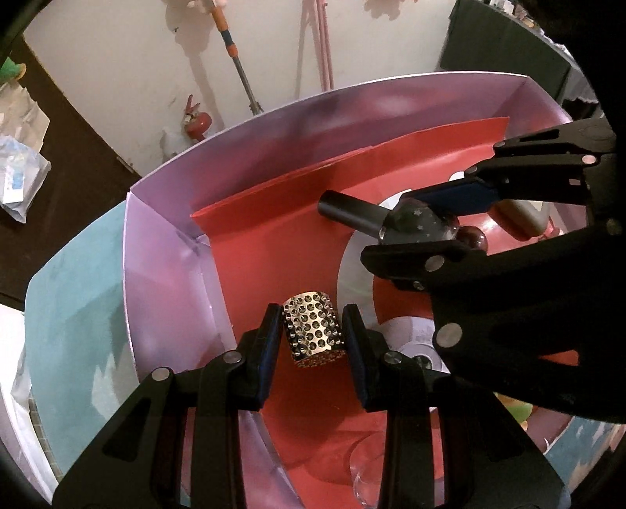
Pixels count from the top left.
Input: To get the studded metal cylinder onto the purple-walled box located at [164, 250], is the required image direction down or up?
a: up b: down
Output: a: up
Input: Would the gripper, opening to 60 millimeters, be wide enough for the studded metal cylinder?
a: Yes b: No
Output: a: Yes
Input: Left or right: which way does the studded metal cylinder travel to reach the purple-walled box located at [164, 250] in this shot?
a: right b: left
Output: b: left
